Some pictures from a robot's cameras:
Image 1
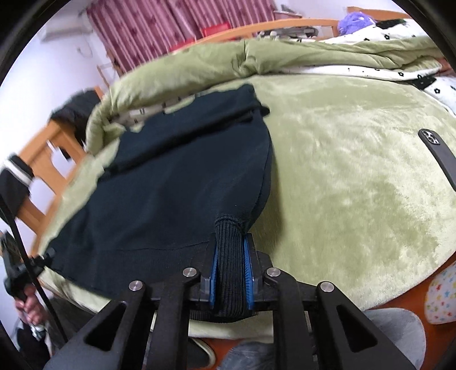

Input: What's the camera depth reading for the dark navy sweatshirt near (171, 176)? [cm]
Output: 31.5 cm
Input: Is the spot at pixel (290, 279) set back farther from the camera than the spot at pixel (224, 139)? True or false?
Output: false
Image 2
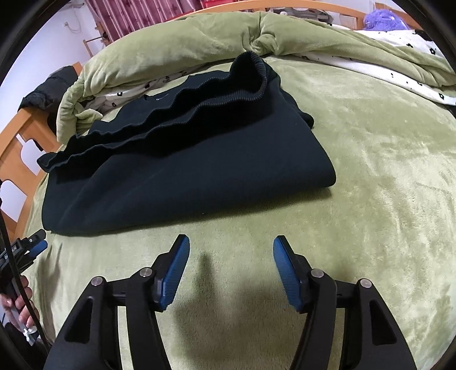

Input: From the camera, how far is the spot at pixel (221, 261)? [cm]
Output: 13.7 cm
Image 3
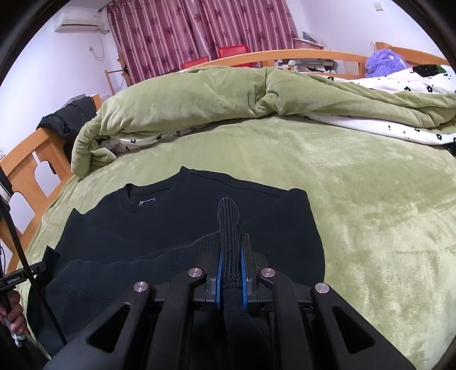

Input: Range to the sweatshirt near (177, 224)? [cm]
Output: 25.5 cm
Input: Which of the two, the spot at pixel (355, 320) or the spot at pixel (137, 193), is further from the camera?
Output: the spot at pixel (137, 193)
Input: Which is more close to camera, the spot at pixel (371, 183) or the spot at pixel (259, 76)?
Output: the spot at pixel (371, 183)
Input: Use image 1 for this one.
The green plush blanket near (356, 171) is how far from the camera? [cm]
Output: 17.8 cm
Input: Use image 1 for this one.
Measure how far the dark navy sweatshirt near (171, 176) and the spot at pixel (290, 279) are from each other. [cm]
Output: 28.9 cm
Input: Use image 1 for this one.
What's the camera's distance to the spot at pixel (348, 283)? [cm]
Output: 11.6 cm
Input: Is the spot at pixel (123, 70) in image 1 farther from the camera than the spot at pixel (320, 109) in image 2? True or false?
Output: true
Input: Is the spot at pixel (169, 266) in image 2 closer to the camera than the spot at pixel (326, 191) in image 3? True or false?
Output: true
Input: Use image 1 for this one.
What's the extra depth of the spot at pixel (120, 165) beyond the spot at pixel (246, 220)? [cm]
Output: 25.4 cm
